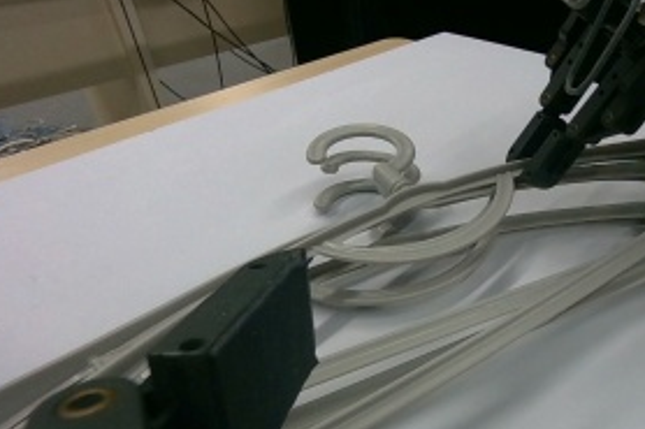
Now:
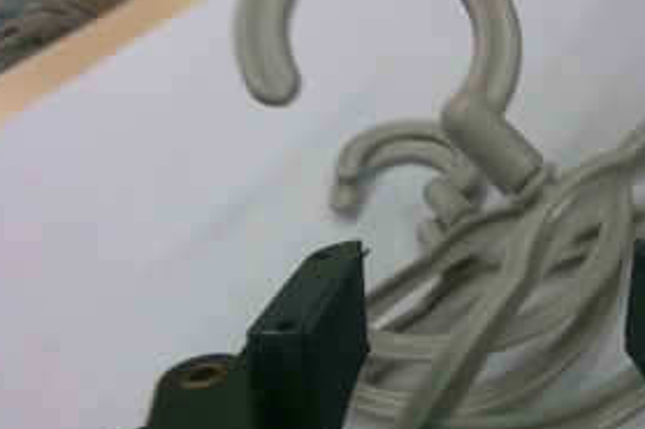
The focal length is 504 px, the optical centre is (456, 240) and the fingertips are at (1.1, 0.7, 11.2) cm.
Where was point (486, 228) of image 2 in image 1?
[418, 196]
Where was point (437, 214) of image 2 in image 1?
[382, 192]
